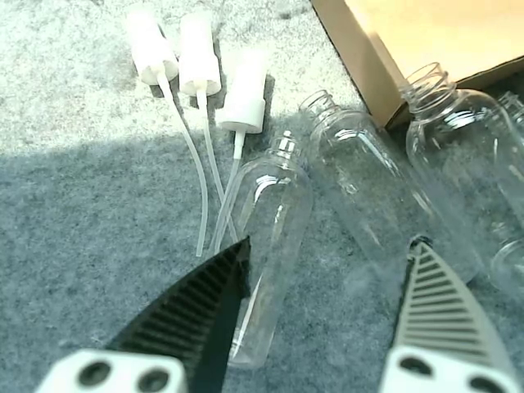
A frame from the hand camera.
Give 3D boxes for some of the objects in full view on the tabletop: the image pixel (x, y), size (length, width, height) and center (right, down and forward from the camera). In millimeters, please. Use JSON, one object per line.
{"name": "white spray pump", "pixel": [244, 109], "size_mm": [85, 21, 18], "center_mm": [-9, -45, 205]}
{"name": "white spray pump", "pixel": [200, 74], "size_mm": [113, 22, 18], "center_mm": [-33, -56, 208]}
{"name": "white spray pump", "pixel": [155, 63], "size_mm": [152, 23, 16], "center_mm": [-50, -45, 208]}

